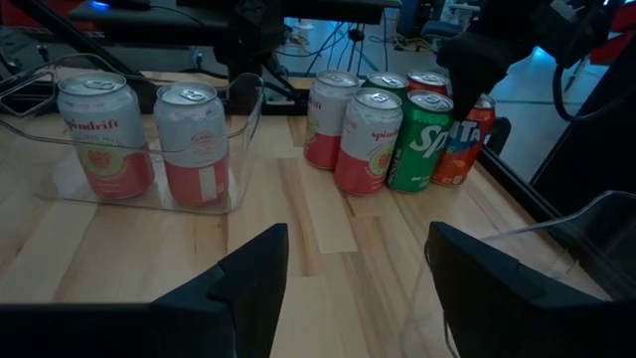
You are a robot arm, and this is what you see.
Input: From the middle of the image, which direction, left or right, should a sideways sweep go so that it meets the green can at (427,122) on its way to the border?
Output: Right
Input: If this photo were printed and then turned round through a half circle, which side would the red can at (471,129) be on, left or right?
Output: Left
Input: If a flashlight at the red can at (471,129) were aimed straight at the white can at (189,105), which way across the photo would its beam point, left or right?
Output: Left
Input: Which vertical line of a 3x3 composition grid lies farther from the white can at (189,105): right or left?
Output: Right
